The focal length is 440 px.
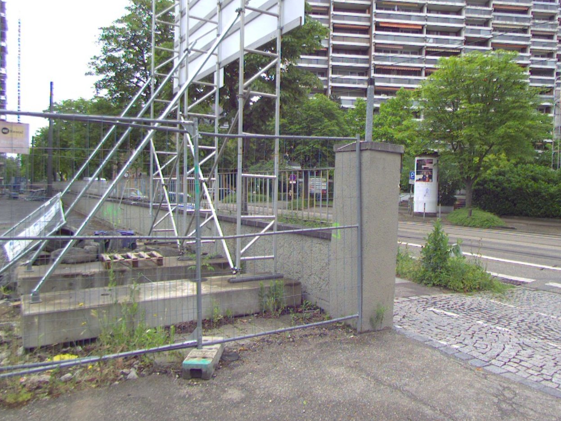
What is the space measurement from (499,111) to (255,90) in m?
24.9

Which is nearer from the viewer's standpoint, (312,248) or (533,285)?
(312,248)

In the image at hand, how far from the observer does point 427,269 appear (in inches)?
312

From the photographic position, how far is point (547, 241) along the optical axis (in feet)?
46.9

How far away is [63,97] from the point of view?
5263 cm

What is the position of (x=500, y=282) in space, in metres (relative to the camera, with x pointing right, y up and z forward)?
(4.05, -1.28, 8.06)

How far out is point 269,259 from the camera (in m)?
5.87

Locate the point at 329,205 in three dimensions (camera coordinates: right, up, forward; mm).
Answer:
(561, 55, 5008)

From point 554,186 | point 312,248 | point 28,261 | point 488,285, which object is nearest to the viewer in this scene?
point 312,248

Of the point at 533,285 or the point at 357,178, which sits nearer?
the point at 357,178

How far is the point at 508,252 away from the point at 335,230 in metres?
8.98

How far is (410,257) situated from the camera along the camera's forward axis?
33.4 feet

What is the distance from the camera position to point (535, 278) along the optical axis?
889 centimetres

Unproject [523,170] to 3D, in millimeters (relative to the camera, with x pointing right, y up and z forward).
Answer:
(17217, 2713, 30742)

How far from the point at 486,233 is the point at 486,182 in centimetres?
1557

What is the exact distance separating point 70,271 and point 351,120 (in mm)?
47803

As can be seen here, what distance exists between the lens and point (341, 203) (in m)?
4.83

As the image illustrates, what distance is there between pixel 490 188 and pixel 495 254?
20.7 m

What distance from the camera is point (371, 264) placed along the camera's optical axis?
462 centimetres

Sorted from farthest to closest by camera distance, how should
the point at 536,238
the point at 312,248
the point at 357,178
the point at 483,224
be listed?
the point at 483,224 → the point at 536,238 → the point at 312,248 → the point at 357,178

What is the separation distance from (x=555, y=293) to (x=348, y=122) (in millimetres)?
45492

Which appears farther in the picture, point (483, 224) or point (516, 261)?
point (483, 224)

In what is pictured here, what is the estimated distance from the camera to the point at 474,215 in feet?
77.5
